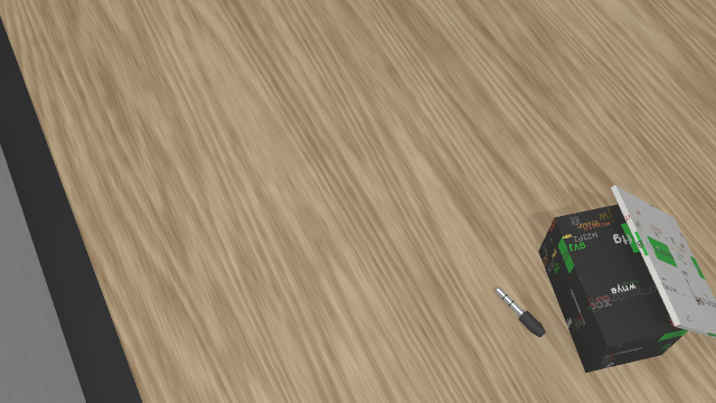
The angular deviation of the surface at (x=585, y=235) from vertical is 90 degrees.
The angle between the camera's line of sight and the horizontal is 60 degrees.
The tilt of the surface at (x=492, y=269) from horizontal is 0 degrees.
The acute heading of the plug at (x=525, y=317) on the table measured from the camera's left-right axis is 50 degrees.
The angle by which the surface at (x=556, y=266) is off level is 90 degrees.
